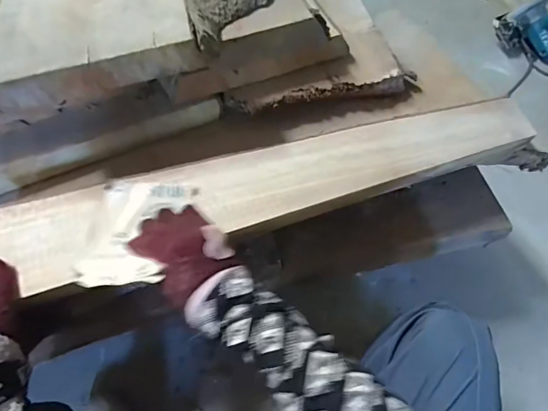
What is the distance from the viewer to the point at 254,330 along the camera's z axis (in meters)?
0.359

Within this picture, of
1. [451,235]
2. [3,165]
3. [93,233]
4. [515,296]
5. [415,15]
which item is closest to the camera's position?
[93,233]

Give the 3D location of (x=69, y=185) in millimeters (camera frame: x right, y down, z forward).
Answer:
(-303, -30, 584)

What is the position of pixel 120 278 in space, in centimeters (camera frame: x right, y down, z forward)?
(-17.2, 8.2, 43.7)

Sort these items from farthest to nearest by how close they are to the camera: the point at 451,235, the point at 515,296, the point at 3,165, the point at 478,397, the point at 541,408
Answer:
the point at 515,296 → the point at 541,408 → the point at 451,235 → the point at 3,165 → the point at 478,397

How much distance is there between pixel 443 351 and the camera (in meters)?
0.436

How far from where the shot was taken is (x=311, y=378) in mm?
327

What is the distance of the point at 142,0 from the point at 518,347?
3.302ft

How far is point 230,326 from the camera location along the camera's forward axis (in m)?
0.366

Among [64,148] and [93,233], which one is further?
[64,148]

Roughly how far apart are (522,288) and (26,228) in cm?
108.0

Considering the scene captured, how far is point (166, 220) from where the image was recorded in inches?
18.42

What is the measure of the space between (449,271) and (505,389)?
30.6 centimetres

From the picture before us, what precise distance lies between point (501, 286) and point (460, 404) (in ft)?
2.310

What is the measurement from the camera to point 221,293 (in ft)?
1.238

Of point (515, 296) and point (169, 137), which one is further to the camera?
point (515, 296)

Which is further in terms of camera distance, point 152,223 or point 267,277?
point 267,277

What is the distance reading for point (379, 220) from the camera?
0.618 meters

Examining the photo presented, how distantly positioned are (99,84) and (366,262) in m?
0.475

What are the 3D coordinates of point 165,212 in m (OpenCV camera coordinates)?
(-0.133, 0.009, 0.477)

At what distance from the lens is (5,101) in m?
0.450

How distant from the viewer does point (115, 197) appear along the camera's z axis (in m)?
0.490

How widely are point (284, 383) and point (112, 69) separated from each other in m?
0.389
